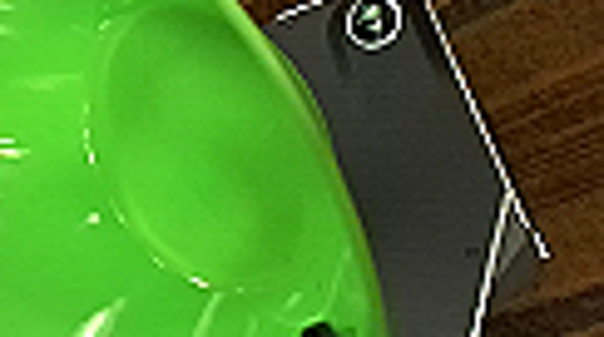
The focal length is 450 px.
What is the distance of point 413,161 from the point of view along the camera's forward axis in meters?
0.421

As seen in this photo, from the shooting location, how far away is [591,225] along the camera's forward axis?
0.669 meters

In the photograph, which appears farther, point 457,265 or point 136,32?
point 457,265

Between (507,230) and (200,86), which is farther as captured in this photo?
(507,230)

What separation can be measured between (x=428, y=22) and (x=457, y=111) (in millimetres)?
95

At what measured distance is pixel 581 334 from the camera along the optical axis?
0.712 meters

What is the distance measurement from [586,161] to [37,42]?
2.358 feet

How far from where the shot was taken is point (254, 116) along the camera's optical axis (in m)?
0.152

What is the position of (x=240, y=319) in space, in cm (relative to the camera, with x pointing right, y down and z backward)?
(-2.3, 5.6, -16.8)

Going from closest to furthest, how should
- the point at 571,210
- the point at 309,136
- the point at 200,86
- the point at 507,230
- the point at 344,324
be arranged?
the point at 309,136
the point at 344,324
the point at 200,86
the point at 507,230
the point at 571,210

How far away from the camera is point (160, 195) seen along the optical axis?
17.5 cm

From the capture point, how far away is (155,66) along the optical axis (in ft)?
0.525

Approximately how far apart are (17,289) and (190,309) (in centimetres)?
6.8

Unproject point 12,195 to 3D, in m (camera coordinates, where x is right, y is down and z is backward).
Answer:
(-0.116, 0.011, -0.171)

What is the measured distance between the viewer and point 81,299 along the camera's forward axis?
172mm

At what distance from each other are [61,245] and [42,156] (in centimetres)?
3.7

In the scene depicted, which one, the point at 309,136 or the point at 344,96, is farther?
the point at 344,96

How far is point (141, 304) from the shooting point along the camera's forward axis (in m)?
0.176

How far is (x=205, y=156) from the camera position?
0.538 ft

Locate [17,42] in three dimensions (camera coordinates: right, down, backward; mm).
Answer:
(-106, -47, -157)

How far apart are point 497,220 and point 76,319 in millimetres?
334

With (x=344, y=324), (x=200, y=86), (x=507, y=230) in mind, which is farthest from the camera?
(x=507, y=230)

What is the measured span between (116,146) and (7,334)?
82 millimetres
